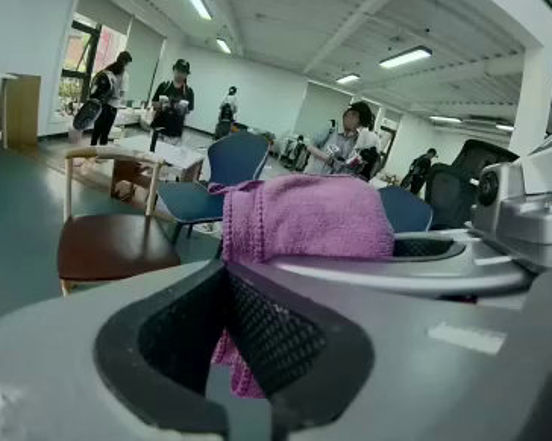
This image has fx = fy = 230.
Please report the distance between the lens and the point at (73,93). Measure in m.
2.35 m
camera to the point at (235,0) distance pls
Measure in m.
2.33 m
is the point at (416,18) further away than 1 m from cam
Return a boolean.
true
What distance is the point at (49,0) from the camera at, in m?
0.97 m
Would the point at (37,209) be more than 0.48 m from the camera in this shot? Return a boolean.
true
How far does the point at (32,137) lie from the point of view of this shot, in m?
1.76 m
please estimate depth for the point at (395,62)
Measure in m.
2.72 m
